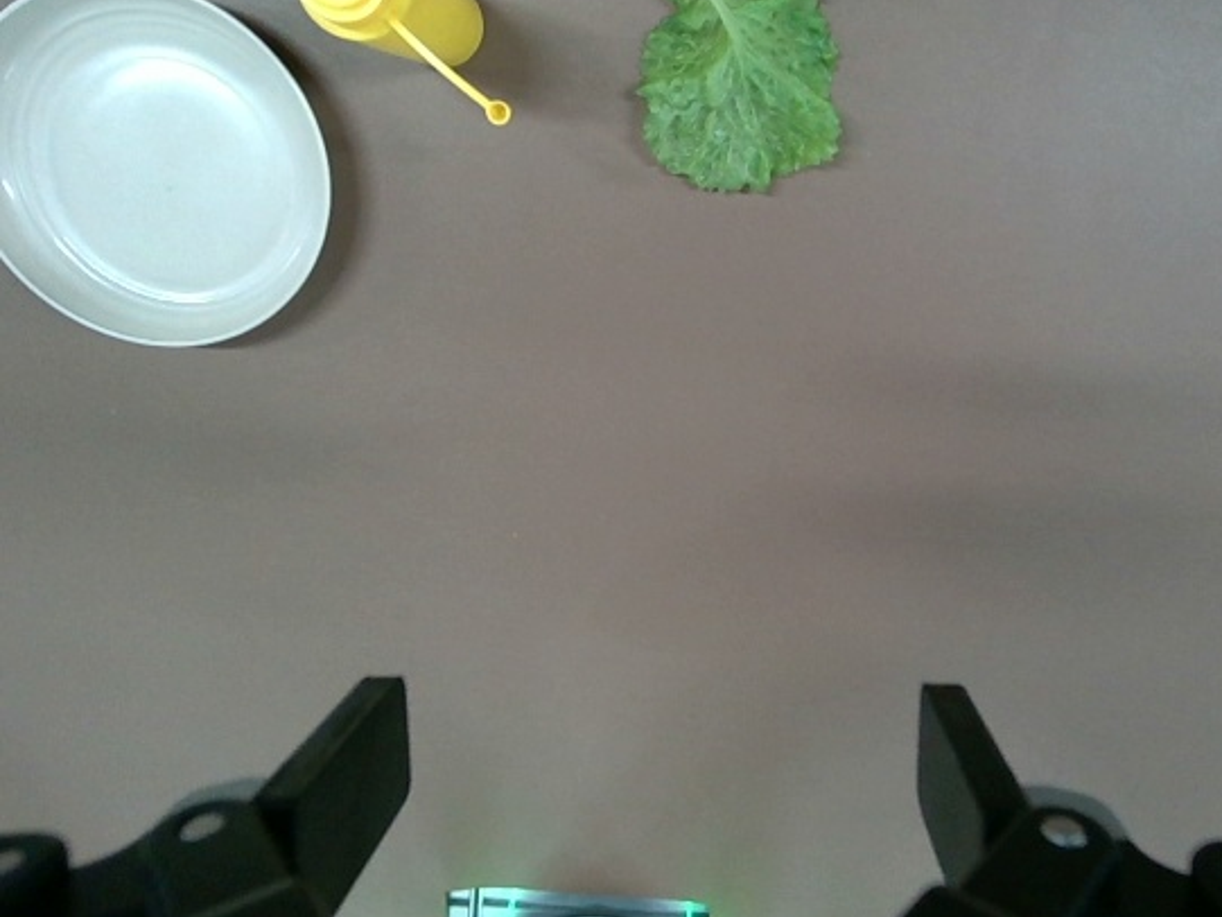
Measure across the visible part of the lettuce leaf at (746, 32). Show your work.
Physical size ~ 10.1 cm
Opposite edges: (646, 37), (827, 29)
Apparent size = sqrt((827 - 646)**2 + (37 - 29)**2) = 181 px
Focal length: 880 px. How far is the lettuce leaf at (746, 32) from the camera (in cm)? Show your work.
Distance from the camera = focal length * physical size / apparent size = 880 * 10.1 / 181 = 49.1 cm
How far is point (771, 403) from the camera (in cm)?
55.0
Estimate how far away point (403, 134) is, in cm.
50.0
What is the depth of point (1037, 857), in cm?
10.0
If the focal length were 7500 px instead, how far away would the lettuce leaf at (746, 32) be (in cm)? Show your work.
Distance from the camera = focal length * physical size / apparent size = 7500 * 10.1 / 181 = 418.5 cm
